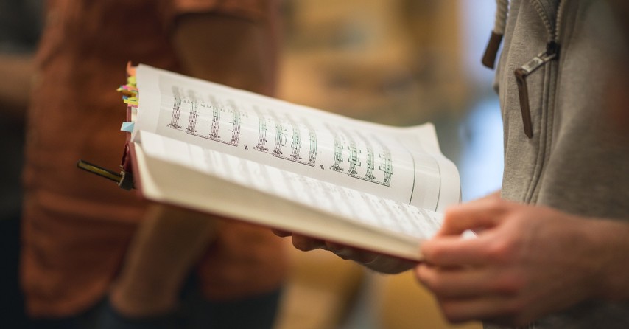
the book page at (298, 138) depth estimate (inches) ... 23.8
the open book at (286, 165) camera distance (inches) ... 23.1
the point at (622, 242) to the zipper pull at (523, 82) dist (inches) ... 4.8
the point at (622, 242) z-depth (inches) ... 19.4
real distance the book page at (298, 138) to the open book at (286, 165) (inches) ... 1.0
